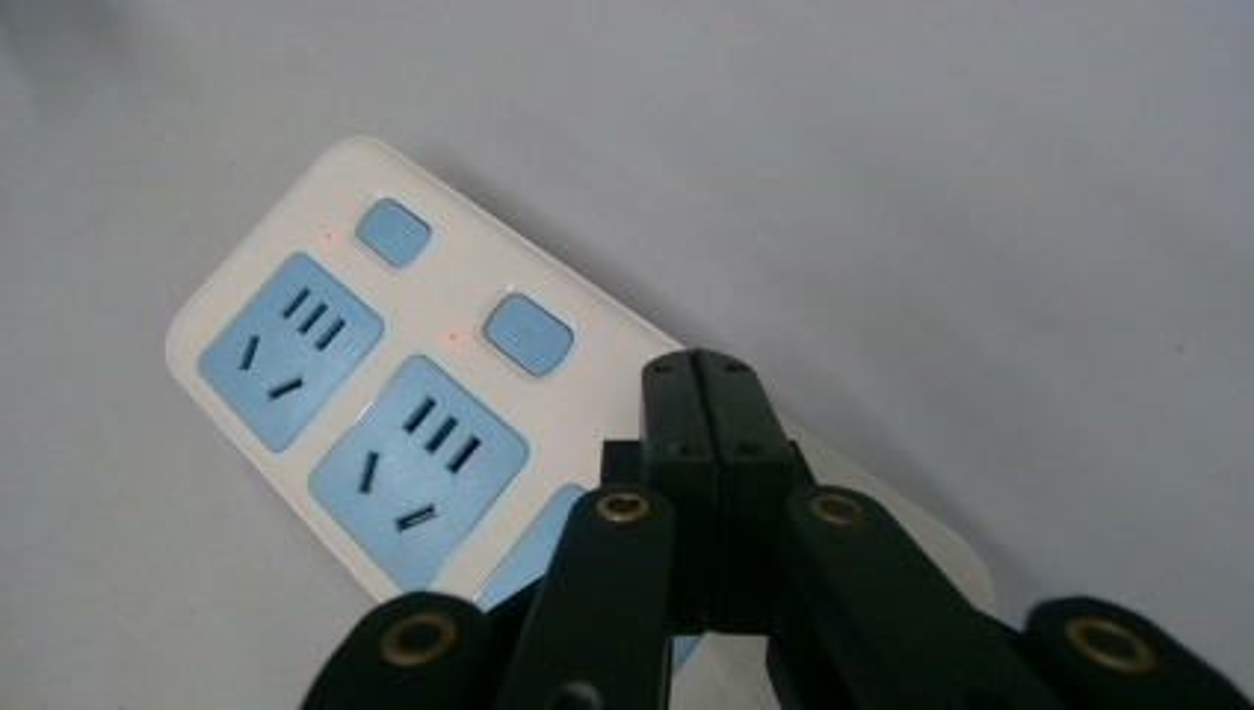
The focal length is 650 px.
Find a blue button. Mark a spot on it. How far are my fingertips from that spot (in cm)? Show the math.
Where the fingertips would meet: pixel (676, 392), depth: about 11.2 cm
Blue button: pixel (524, 332), depth: about 12.5 cm
Forward = object depth - fingertip depth = 12.5 - 11.2 = 1.3 cm
Right of the fingertips: about -2.8 cm
Down from the fingertips: about -1.1 cm
Distance = sqrt(forward^2 + right^2 + down^2) = sqrt(1.3^2 + (-2.8)^2 + (-1.1)^2) = 3.3 cm
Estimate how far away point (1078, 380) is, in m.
0.126
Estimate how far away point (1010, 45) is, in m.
0.152
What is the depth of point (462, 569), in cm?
11.2
